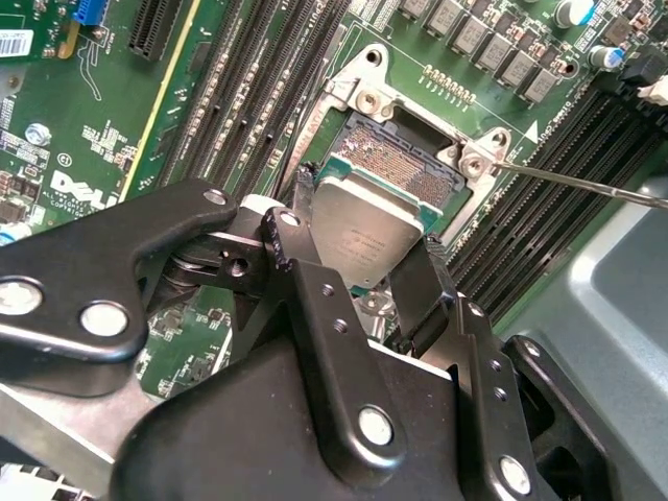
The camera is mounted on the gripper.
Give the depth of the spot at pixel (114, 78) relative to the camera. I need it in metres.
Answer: The spot at pixel (114, 78) sits about 0.141 m away.
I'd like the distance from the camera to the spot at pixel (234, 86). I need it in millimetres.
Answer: It's 142 mm away.
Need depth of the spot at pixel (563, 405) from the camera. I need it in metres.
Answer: Around 0.101 m.
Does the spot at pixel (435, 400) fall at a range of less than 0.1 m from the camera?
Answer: Yep
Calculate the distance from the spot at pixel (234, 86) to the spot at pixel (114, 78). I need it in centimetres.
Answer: About 4.2 cm, straight-line.
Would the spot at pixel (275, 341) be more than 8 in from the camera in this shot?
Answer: Nope
